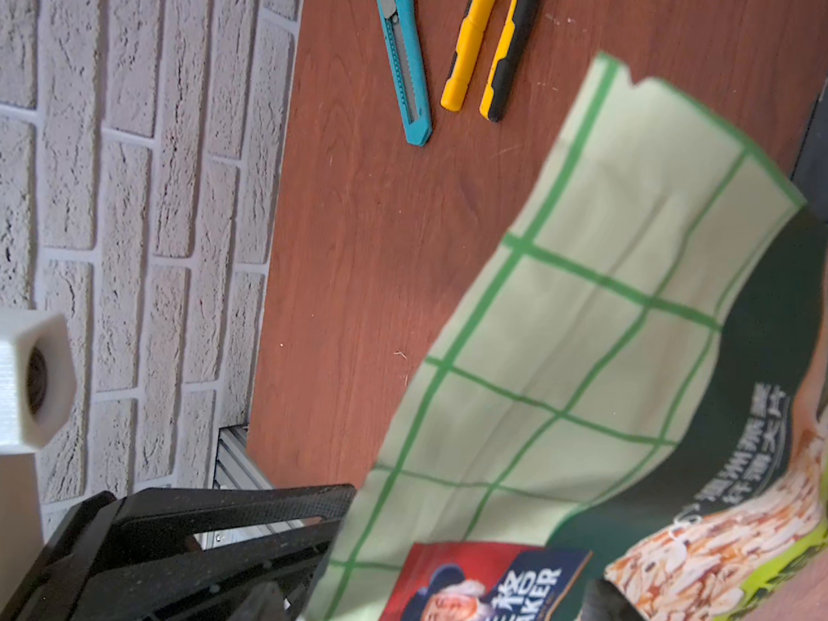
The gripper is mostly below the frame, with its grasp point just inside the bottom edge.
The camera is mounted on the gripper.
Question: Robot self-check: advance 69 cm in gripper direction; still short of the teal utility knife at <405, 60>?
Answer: Nope

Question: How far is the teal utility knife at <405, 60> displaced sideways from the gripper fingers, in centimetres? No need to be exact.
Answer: 3 cm left

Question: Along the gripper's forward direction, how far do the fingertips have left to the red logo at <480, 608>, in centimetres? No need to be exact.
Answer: Approx. 1 cm

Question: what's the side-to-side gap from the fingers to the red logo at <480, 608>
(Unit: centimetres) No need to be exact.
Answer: 1 cm right

